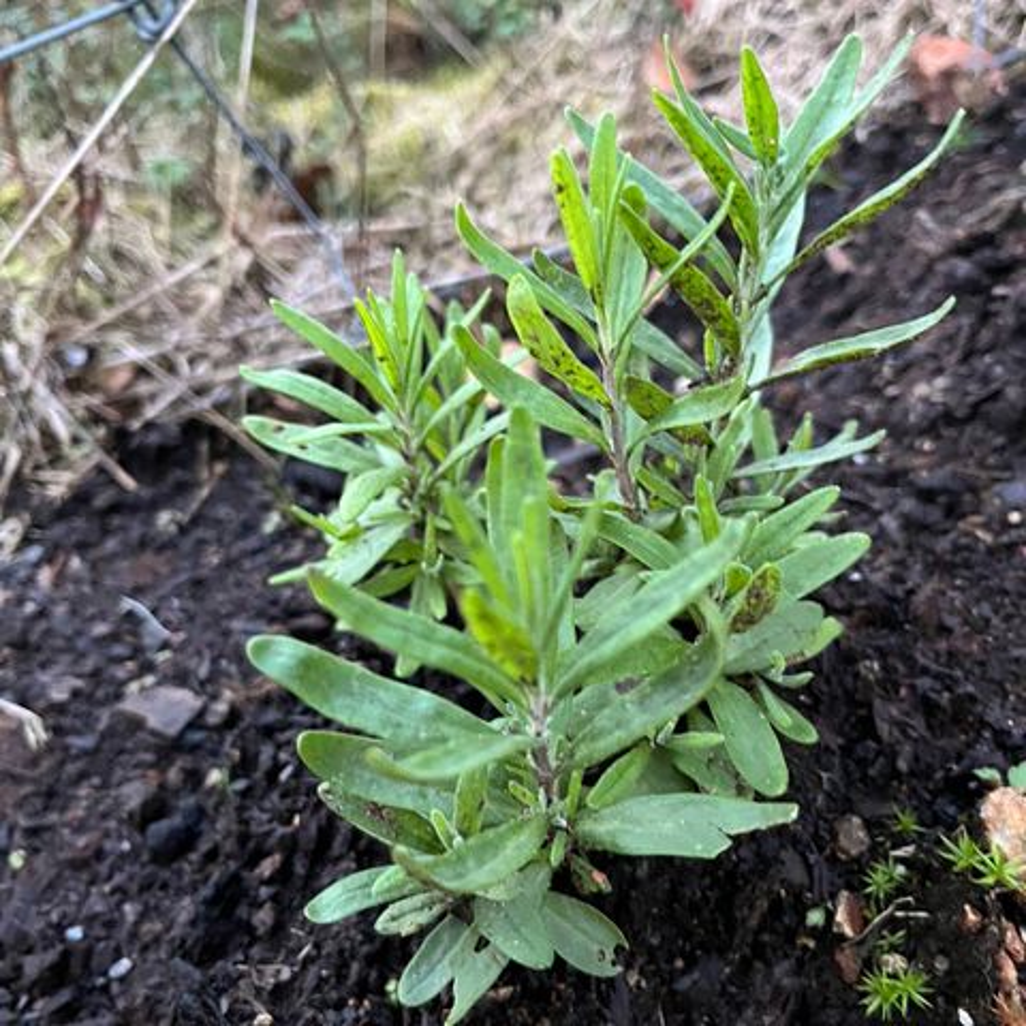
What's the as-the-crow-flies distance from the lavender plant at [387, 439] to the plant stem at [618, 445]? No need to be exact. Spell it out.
seven centimetres
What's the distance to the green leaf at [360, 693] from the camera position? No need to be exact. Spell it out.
thirty-three centimetres
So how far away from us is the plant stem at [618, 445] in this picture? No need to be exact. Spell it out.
thirty-seven centimetres
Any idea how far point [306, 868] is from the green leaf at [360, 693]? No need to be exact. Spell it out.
eleven centimetres
